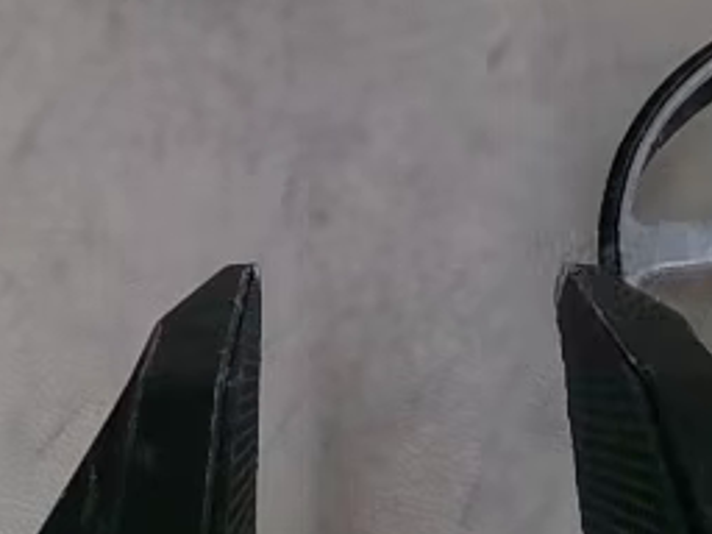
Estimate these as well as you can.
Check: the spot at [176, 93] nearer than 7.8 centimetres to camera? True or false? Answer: False
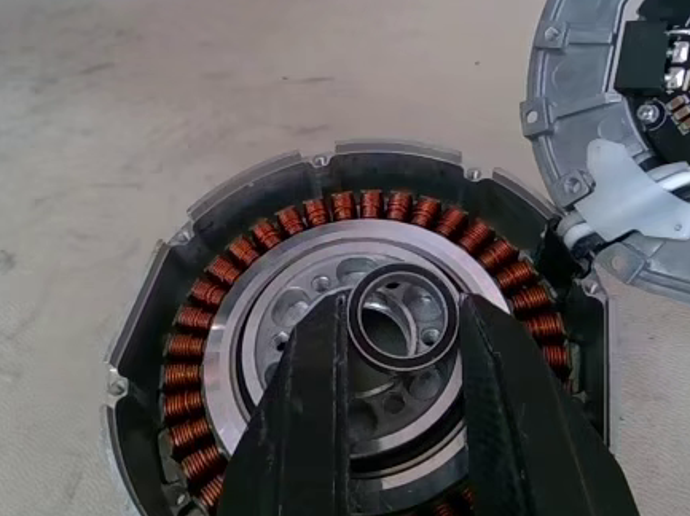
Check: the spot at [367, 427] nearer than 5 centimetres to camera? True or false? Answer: False
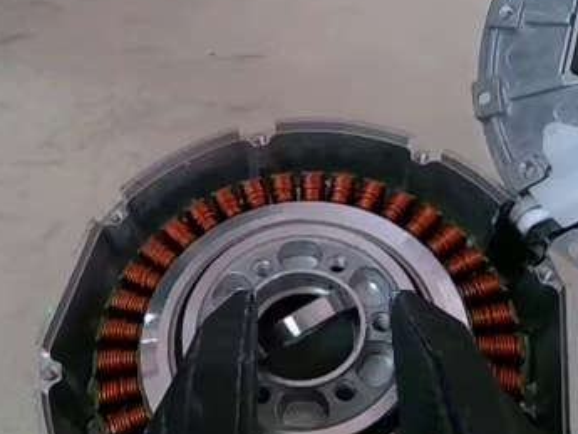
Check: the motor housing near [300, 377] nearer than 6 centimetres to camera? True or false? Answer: False
